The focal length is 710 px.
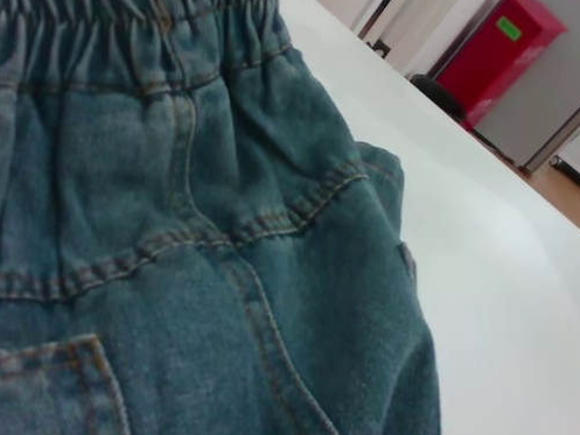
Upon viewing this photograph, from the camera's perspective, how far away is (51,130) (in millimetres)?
289

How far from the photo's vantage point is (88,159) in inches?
11.34

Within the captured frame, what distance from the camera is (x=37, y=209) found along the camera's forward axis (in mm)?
265

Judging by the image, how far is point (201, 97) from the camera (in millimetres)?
304

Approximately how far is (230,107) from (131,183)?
0.197 ft

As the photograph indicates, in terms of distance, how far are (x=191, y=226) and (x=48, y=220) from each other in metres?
0.055

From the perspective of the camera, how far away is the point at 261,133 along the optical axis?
1.065 ft

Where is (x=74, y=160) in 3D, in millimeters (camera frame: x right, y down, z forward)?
(-86, -23, 286)

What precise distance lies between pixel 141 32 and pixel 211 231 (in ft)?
0.286

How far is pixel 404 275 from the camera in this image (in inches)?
11.55

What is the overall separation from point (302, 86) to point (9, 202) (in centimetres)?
14.0

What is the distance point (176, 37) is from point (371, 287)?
0.432 feet

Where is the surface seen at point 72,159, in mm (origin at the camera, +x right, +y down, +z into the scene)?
(-86, -23, 286)

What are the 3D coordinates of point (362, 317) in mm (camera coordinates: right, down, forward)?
(28, 39, 278)

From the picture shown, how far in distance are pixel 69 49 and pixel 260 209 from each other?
0.102m

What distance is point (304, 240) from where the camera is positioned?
1.005ft

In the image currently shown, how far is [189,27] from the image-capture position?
0.301m

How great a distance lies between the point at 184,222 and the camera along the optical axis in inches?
11.40
